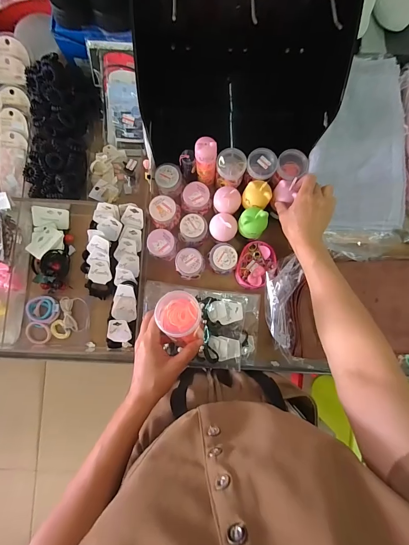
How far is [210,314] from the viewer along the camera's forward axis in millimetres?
556

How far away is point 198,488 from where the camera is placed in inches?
8.87

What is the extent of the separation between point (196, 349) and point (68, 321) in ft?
1.029

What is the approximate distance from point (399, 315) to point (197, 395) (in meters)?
0.431

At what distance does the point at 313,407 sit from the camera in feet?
1.562

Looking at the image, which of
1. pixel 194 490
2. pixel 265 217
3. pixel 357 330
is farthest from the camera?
pixel 265 217

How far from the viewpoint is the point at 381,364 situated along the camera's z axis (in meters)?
0.323

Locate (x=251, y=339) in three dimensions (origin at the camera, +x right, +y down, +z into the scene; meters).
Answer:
(0.096, 0.134, 0.584)

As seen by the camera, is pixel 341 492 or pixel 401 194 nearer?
pixel 341 492

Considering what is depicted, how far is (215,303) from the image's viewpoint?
561mm

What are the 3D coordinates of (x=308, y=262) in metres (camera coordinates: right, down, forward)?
(0.158, -0.016, 0.443)

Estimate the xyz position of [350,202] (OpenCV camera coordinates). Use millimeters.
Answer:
(268, -128, 530)

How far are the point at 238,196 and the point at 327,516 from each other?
49.0 cm

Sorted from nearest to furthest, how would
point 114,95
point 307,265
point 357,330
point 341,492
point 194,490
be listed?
point 341,492 → point 194,490 → point 357,330 → point 307,265 → point 114,95

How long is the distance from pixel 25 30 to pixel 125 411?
737mm

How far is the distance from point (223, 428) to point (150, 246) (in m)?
0.356

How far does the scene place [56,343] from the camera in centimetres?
57.8

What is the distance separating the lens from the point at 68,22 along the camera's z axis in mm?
517

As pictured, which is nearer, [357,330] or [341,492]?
[341,492]

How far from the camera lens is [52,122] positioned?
0.559 meters

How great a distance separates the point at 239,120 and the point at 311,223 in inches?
11.38

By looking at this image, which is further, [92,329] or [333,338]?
[92,329]

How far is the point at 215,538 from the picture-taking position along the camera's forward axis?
0.615 feet
